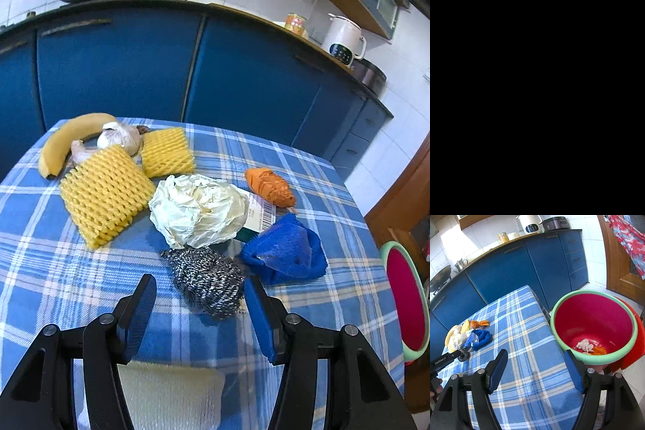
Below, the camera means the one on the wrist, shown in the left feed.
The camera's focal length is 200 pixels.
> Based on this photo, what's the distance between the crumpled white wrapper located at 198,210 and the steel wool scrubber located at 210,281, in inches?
1.7 in or so.
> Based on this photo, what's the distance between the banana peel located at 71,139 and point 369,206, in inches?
61.4 in or so.
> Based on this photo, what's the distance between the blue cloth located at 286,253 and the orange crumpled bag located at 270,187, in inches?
2.6 in or so.
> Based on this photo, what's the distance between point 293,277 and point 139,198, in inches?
5.7 in or so.
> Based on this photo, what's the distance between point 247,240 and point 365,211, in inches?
56.0 in or so.
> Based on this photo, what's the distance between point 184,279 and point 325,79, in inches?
31.5 in or so.
